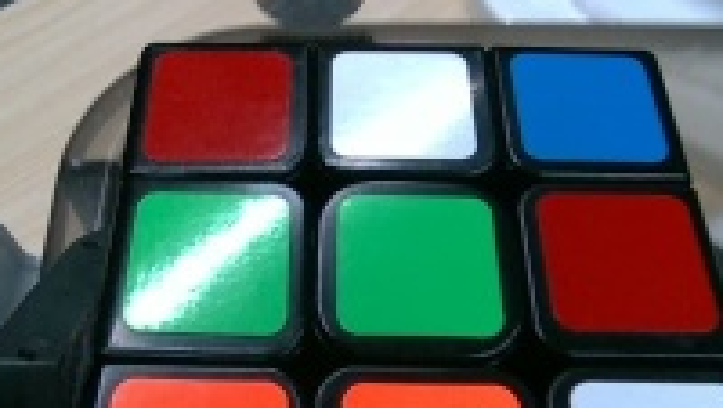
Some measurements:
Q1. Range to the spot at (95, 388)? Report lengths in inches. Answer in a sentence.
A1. Relative to the camera, the spot at (95, 388) sits at a depth of 2.7 in.

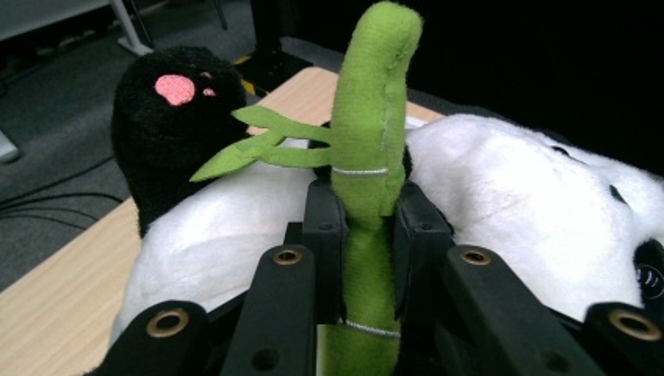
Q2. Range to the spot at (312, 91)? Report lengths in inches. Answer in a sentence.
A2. Relative to the camera, the spot at (312, 91) sits at a depth of 20.9 in.

